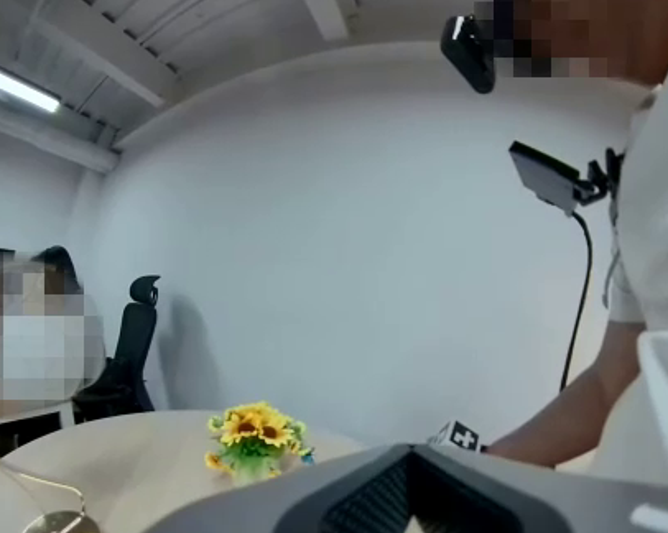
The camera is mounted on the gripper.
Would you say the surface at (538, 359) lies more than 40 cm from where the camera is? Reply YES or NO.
YES
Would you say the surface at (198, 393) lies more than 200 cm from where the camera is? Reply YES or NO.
NO
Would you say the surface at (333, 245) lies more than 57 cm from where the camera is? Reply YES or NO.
YES
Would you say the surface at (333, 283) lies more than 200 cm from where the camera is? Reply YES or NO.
NO
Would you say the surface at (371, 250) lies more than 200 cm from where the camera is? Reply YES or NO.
NO
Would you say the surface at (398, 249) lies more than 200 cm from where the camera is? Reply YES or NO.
NO
